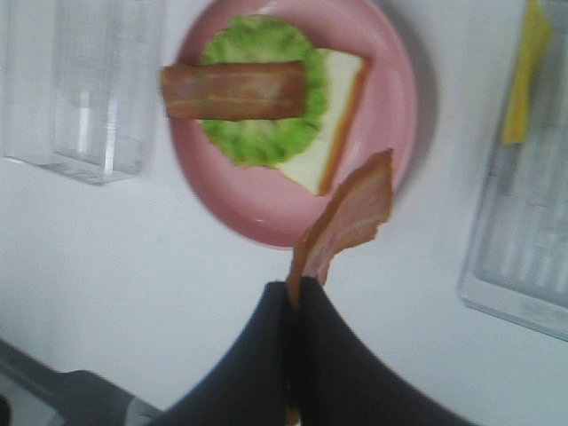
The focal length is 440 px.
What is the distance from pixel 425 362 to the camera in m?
0.338

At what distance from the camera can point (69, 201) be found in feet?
1.564

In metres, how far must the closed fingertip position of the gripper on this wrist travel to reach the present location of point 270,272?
0.268

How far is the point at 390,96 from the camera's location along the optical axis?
32.1cm

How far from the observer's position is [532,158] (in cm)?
29.9

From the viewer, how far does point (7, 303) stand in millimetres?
535

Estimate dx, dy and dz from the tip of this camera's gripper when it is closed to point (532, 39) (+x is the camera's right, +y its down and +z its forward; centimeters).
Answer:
(13.2, -11.5, 11.8)

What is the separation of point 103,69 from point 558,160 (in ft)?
1.305

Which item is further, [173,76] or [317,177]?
[173,76]

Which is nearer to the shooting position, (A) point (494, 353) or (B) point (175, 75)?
(A) point (494, 353)

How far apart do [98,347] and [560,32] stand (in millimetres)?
499

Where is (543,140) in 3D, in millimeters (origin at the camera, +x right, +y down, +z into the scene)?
(171, -37, 296)

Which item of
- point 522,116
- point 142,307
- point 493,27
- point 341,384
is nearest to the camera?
point 341,384

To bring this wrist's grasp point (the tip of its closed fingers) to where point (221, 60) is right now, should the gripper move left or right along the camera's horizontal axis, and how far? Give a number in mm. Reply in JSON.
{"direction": "left", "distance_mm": 50}

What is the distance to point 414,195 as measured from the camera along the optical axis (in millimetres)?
332

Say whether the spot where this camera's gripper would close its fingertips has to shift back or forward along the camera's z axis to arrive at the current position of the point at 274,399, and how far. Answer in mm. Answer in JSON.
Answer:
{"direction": "back", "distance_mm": 53}

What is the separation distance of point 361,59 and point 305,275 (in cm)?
23.6

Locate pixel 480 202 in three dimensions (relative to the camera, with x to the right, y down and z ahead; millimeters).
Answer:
(138, 4, 314)

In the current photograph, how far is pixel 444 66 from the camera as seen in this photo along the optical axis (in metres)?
0.316

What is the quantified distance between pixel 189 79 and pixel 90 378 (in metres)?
0.356

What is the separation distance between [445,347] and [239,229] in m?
0.181

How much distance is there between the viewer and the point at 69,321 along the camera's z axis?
19.42 inches

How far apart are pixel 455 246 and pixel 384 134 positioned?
96 millimetres

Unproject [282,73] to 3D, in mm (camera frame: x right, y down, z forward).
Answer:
(-1, -92, 329)

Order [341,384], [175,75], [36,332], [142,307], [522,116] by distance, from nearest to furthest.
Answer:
[341,384] → [522,116] → [175,75] → [142,307] → [36,332]

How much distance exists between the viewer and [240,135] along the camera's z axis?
354 mm
